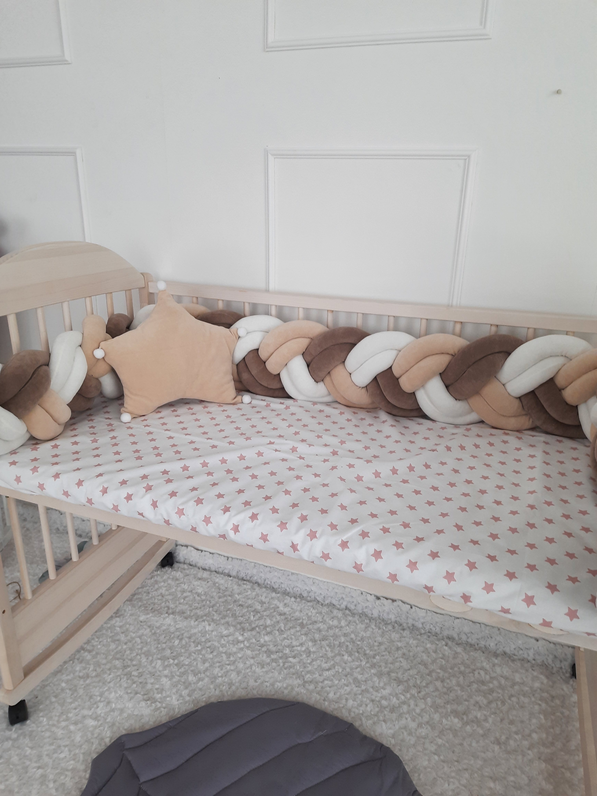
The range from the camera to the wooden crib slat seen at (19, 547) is 1.61 m.
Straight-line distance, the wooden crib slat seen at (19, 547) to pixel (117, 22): 1.41 m.
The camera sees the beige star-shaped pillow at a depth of 1.64 m.
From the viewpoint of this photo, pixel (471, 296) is 1.75 m away.
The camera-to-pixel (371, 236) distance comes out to 1.80 m.
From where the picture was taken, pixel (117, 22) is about 1.86 m away.
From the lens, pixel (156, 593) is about 1.95 m away.
